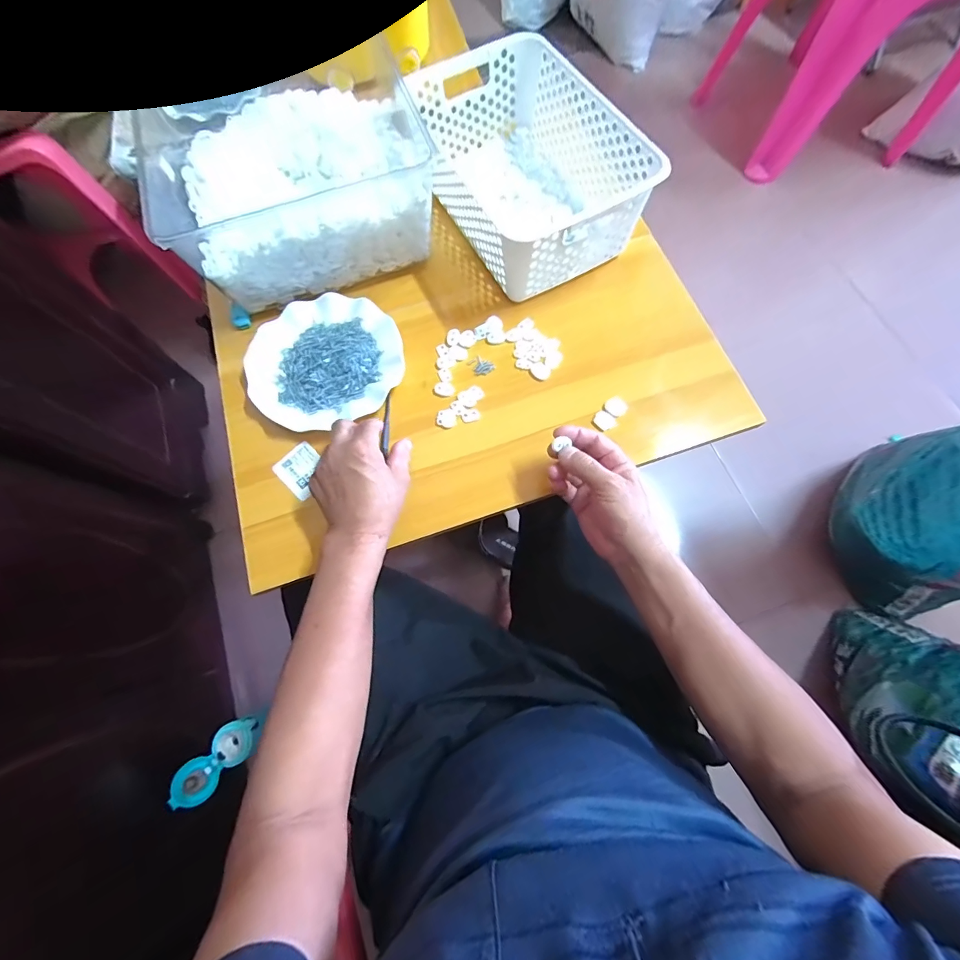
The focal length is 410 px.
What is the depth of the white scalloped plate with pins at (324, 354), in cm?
50.2
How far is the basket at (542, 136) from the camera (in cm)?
53.6
